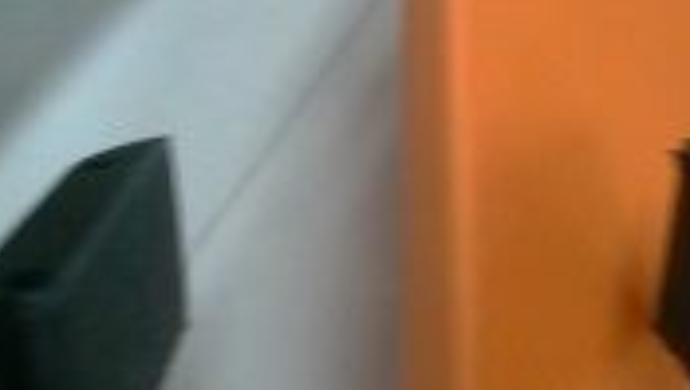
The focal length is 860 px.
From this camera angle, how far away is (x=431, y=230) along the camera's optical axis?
0.085 metres

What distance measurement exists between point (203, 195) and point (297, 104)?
0.028 metres

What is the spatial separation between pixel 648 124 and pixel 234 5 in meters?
0.093

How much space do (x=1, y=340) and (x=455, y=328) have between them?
3.9cm

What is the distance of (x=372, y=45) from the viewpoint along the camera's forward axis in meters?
0.185

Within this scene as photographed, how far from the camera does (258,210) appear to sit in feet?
0.526

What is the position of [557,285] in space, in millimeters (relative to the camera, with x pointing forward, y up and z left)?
(98, -11, -25)

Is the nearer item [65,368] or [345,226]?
[65,368]

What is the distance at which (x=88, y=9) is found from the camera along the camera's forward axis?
0.166m

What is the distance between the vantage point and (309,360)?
0.152m

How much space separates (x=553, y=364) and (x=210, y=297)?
7.4 centimetres

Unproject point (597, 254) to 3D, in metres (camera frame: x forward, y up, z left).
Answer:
(0.100, -0.007, -0.030)

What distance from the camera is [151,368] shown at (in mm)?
90

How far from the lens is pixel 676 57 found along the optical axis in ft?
0.403

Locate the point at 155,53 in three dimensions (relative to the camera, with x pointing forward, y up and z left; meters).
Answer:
(0.167, 0.027, 0.036)

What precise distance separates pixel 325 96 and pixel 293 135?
12 mm

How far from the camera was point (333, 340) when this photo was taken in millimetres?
155

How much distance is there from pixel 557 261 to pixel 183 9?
10.3cm

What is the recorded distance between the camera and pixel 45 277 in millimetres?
69
